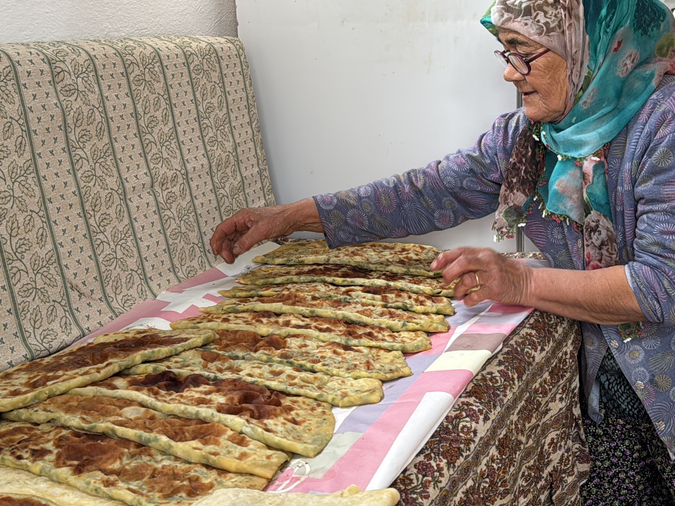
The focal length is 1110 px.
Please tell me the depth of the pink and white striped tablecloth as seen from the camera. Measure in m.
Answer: 1.45 m.
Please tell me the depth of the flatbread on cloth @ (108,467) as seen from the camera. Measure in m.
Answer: 1.35 m.
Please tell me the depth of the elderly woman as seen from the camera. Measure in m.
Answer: 1.71 m.
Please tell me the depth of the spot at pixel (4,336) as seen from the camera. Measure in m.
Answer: 1.64 m.
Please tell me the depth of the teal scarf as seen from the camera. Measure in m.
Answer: 1.73 m.
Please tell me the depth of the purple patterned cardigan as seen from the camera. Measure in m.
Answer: 1.68 m.
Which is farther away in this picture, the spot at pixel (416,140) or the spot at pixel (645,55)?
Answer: The spot at pixel (416,140).
